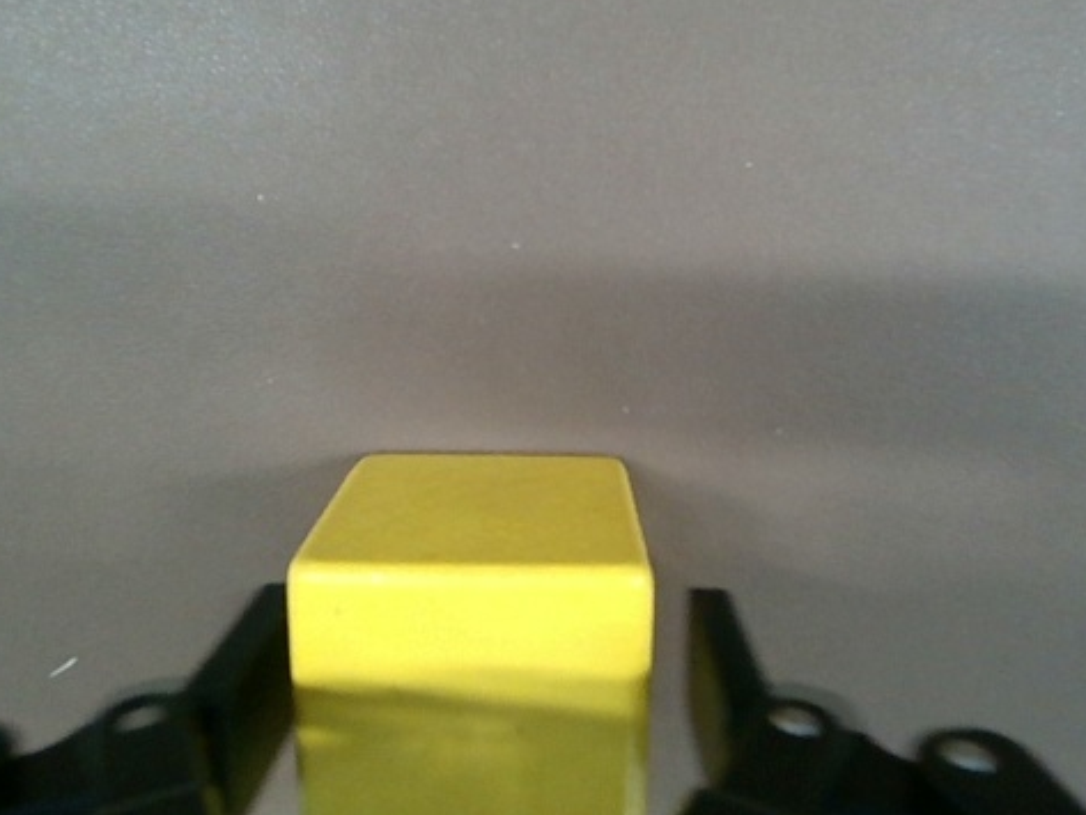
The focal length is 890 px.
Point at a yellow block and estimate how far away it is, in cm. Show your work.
Location: (471, 591)
Edges: (292, 654), (650, 654)
Size in pixels = 650 − 292 = 358 px
Physical size ≈ 4.8 cm
Distance from the camera = focal length × physical size ÷ size in pixels = 890 × 4.8 ÷ 358 = 11.9 cm
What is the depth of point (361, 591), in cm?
11.7
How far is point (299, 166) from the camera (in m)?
0.154
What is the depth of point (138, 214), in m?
0.155
